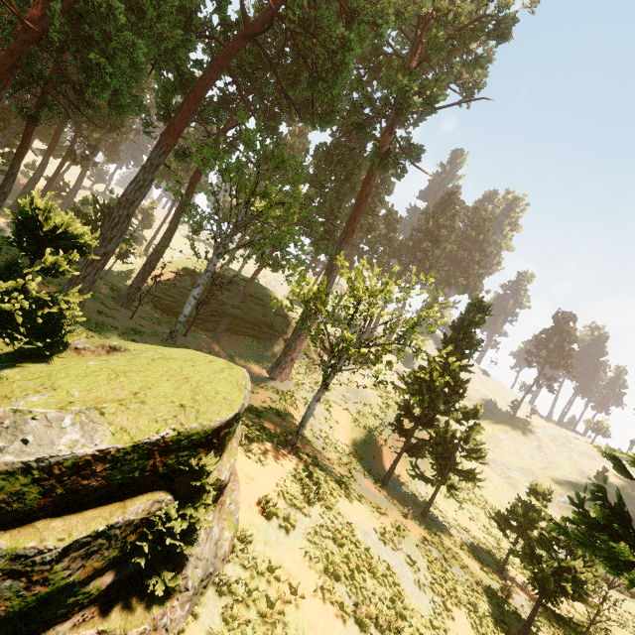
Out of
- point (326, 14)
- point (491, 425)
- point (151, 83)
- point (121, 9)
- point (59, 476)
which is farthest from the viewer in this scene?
point (491, 425)

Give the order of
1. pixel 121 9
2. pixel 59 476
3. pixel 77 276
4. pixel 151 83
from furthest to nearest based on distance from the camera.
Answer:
pixel 151 83 → pixel 77 276 → pixel 121 9 → pixel 59 476

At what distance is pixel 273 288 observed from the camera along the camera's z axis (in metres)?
64.6

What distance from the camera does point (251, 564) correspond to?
871cm

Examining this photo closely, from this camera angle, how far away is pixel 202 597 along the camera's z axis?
7422 mm

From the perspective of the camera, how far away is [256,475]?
37.6ft

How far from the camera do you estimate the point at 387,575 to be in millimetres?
11648

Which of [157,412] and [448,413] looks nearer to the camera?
[157,412]

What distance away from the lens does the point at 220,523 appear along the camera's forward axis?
28.1 feet

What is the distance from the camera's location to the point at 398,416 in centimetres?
2397

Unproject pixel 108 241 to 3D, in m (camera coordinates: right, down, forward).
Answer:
(-11.65, -4.23, 17.70)

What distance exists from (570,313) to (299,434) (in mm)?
69491

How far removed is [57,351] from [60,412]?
10.4ft

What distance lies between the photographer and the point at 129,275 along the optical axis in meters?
38.4

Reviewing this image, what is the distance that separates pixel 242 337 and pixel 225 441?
32102 mm

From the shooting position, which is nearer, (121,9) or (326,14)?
(121,9)

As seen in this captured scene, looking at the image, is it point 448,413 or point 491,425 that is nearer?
point 448,413

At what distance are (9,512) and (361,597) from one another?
32.9 feet

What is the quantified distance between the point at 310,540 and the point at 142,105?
22597 mm

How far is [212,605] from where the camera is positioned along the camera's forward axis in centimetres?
747

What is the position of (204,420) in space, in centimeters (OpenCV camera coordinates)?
(-220, 201, 620)

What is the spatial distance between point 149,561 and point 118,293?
27.7 m

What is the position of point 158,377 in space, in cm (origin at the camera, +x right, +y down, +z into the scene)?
(-333, 125, 663)
